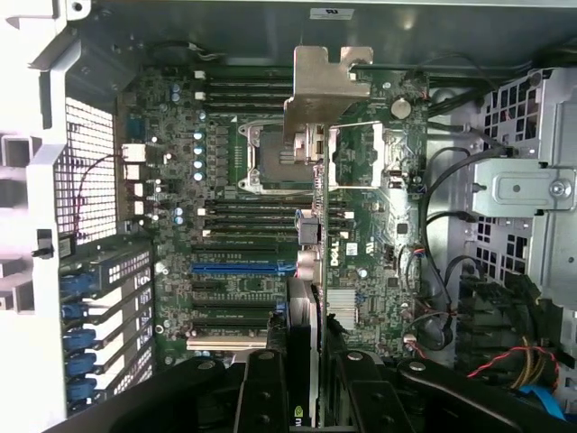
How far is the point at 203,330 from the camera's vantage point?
0.383m

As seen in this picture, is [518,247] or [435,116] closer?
[518,247]

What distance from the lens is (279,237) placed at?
37.1cm

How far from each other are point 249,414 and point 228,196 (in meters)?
0.306

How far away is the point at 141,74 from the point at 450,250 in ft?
1.231

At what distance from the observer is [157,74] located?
0.357 meters

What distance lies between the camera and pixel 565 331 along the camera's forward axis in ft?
0.934

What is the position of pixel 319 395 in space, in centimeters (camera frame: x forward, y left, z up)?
(12.4, -1.1, -6.2)

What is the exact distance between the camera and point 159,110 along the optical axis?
361 mm

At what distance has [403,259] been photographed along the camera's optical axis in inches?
14.81

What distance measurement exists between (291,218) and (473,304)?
0.610ft

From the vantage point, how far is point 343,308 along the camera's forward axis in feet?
1.238

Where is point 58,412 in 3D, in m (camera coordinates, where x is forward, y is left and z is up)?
(0.233, 0.152, -0.127)

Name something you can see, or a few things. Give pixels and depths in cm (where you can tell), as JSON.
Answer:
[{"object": "CPU socket", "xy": [262, 158], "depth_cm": 36.3}, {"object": "gpu", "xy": [306, 271]}, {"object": "motherboard", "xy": [226, 226], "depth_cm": 37.0}]

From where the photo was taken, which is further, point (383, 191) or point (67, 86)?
point (383, 191)

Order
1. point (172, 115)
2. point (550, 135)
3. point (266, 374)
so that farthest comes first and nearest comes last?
point (172, 115) > point (550, 135) > point (266, 374)

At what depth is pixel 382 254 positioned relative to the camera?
37.5 cm

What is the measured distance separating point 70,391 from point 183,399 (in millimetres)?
229
